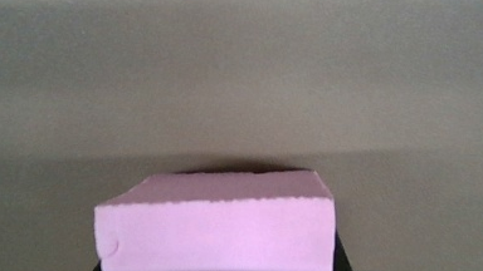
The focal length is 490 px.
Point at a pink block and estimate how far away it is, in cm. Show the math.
Position in the image: (215, 259)
Opposite edges: (102, 267), (331, 267)
Size in pixels = 331 - 102 = 229 px
Physical size: about 5.5 cm
Depth = focal length * physical size / size in pixels = 490 * 5.5 / 229 = 11.8 cm
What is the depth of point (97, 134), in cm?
16.8
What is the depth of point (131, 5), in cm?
16.0
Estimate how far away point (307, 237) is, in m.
0.115
